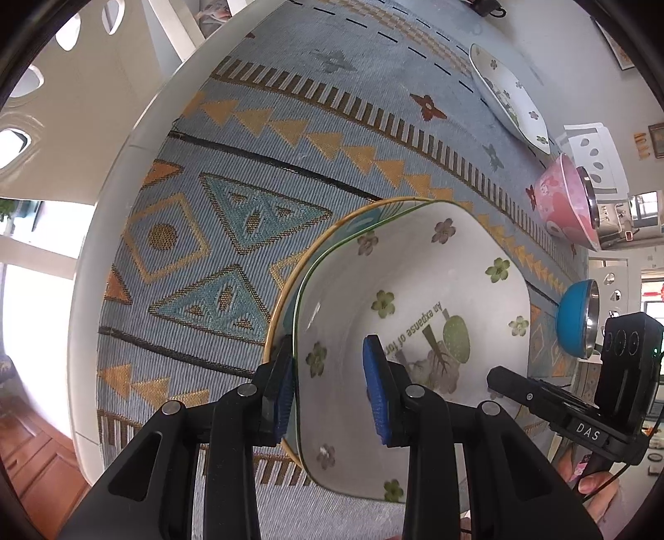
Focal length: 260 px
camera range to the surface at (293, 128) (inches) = 6.2
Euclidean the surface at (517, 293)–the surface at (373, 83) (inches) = 8.6
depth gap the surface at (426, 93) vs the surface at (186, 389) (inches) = 3.0
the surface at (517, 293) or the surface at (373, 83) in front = surface at (517, 293)
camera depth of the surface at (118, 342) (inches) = 4.6
